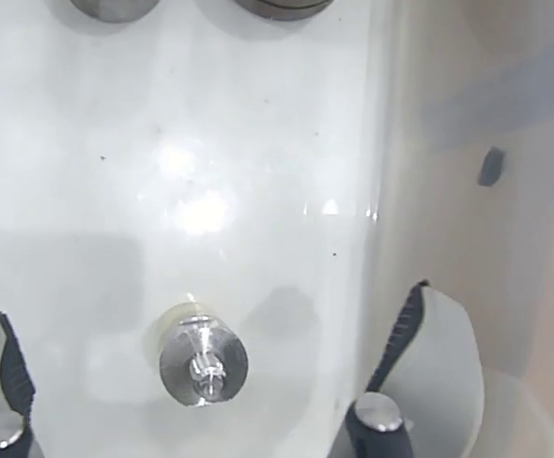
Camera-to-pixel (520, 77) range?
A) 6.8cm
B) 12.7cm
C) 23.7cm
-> B
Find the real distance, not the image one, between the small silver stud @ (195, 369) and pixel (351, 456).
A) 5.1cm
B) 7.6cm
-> A
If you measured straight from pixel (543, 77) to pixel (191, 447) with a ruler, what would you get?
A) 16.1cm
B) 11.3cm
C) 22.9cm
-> A
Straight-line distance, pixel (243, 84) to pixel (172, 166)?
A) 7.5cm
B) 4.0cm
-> B
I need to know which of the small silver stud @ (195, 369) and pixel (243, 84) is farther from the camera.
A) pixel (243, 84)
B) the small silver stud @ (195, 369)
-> A
